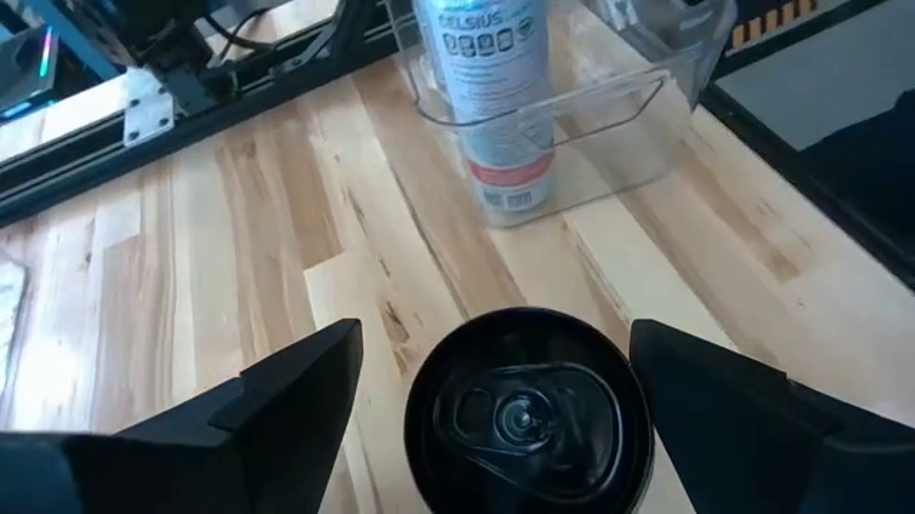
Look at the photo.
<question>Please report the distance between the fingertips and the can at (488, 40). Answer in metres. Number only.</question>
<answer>0.151</answer>
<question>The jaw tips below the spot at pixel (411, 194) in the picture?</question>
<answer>yes</answer>
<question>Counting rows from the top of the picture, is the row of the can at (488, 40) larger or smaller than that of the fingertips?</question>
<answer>smaller</answer>
